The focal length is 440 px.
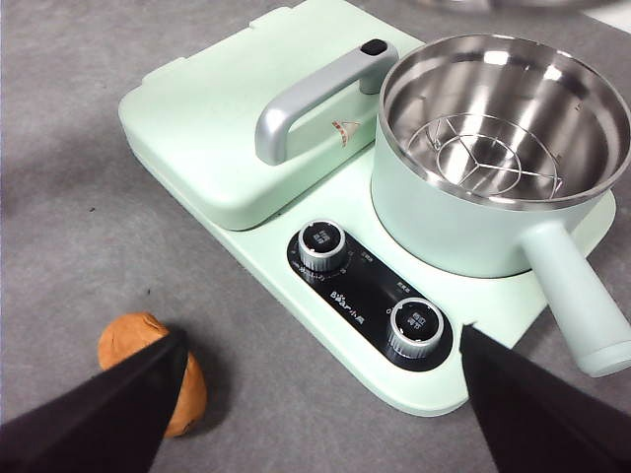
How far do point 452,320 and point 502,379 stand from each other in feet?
0.689

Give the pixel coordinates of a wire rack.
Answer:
[488, 158]

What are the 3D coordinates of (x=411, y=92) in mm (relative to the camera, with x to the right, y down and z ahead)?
(65, -106, 330)

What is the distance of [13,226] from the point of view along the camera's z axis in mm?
412

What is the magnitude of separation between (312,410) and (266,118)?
0.211m

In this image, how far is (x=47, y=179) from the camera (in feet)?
1.453

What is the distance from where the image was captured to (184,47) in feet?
1.855

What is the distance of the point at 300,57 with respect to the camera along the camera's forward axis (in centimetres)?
40.8

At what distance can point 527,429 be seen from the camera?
0.289 ft

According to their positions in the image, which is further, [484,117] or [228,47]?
[228,47]

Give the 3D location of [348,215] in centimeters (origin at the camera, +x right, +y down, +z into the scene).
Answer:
(2.0, -1.5, 34.8)

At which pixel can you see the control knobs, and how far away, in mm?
(415, 323), 277 mm

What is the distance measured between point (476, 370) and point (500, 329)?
20.6 centimetres

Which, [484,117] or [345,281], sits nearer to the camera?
[345,281]

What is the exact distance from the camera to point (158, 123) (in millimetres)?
359

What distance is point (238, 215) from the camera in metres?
0.324

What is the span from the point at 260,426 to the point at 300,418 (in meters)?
0.028

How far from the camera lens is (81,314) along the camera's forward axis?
14.25 inches

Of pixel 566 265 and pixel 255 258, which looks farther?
pixel 255 258
